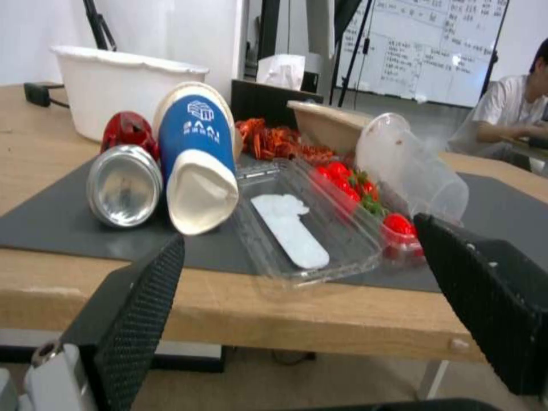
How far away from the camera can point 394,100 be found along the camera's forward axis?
285.0 cm

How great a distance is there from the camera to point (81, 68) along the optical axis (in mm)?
353

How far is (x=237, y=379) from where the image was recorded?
3.396 ft

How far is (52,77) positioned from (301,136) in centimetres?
68.3

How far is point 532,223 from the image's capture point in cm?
39.1

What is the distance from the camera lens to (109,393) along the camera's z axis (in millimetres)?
68

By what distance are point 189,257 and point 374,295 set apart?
5.57 inches

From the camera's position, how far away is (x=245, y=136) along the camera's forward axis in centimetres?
45.8

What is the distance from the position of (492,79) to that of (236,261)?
338.2cm

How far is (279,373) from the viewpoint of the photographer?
3.564 ft

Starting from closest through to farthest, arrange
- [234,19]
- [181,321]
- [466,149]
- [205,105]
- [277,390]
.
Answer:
[181,321], [205,105], [234,19], [277,390], [466,149]

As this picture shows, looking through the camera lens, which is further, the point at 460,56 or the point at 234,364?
the point at 460,56

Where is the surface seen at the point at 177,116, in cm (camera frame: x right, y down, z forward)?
(-9.0, -6.5, 25.7)

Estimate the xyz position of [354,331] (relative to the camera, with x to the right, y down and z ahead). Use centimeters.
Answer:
(5.4, 6.1, 18.5)

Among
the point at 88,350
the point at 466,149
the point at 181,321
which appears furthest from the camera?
the point at 466,149

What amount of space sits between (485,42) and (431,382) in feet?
8.61

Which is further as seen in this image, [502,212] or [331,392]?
[331,392]

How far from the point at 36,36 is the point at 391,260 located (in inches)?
35.57

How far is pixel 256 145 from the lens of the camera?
0.45 metres

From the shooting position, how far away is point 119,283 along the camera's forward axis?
83 mm

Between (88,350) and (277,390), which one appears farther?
(277,390)

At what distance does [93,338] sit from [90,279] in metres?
0.14

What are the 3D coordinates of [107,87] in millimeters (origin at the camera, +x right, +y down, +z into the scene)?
(-218, -120, 360)
